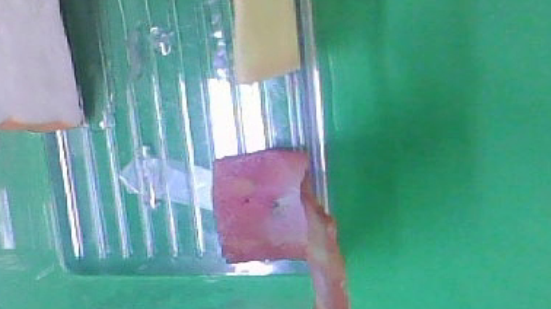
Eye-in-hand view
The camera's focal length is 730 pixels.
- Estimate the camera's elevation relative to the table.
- about 0.264 metres
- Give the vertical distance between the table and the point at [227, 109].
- about 0.000 metres
